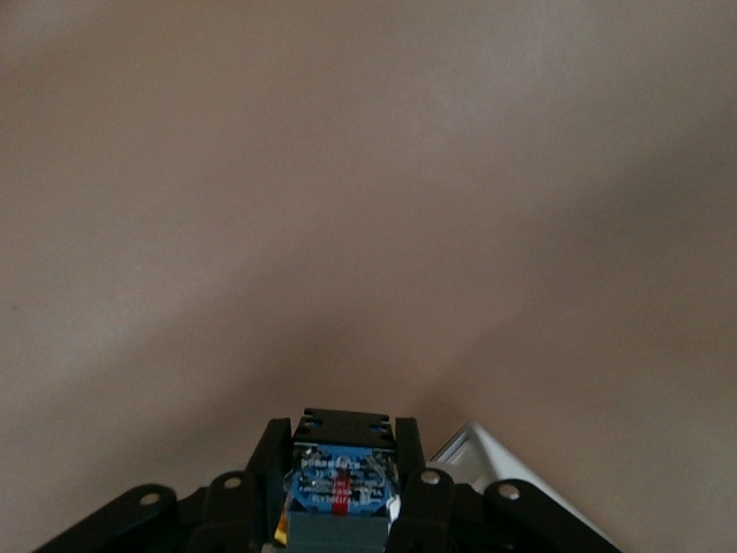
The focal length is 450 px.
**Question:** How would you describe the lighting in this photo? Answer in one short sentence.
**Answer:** The lighting is dim and uneven, with soft shadows and a few paler patches.

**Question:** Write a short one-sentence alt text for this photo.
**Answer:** A robot gripper's black arms and central module appear at the bottom of the view, in front of a plain brownish-beige surface.

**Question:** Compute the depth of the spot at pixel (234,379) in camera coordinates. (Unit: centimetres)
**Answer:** approx. 48.5 centimetres

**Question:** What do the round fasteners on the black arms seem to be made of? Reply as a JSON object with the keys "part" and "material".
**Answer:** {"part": "round fasteners", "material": "metal"}

